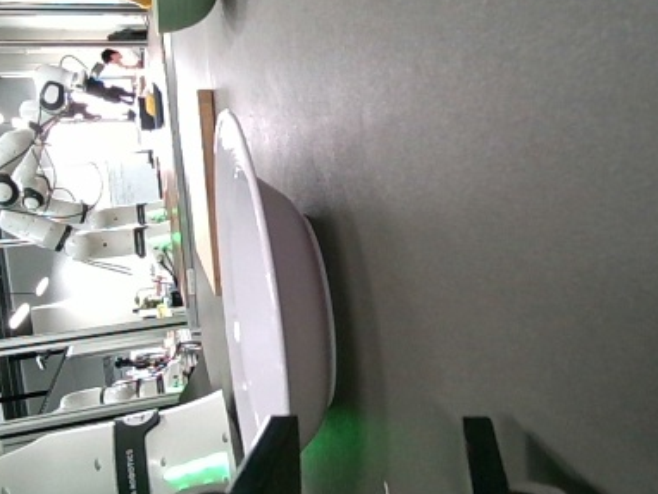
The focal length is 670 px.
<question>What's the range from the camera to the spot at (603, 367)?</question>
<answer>About 12.0cm.</answer>
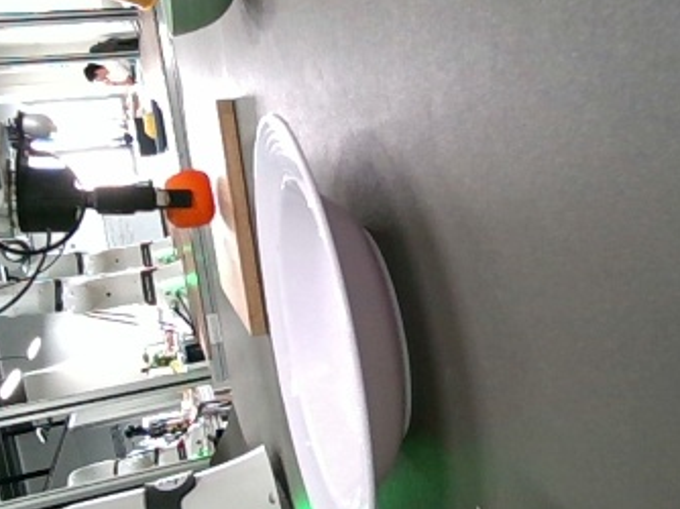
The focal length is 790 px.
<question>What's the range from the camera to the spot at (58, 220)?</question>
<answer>About 86.9cm.</answer>
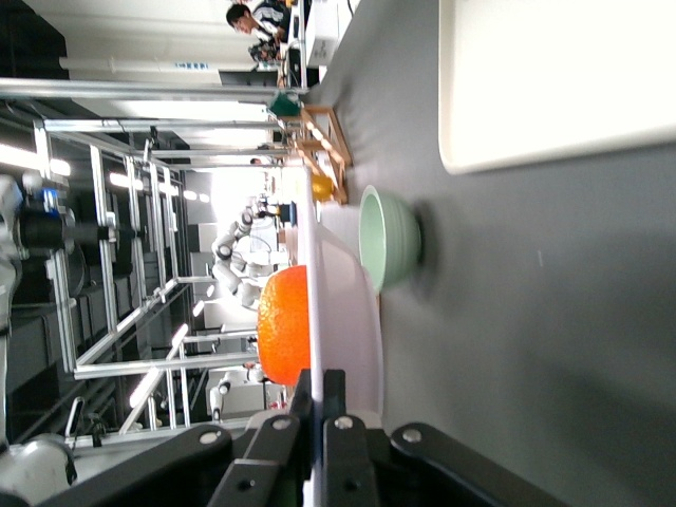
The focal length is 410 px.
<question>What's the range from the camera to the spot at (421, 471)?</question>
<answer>About 10.1cm.</answer>
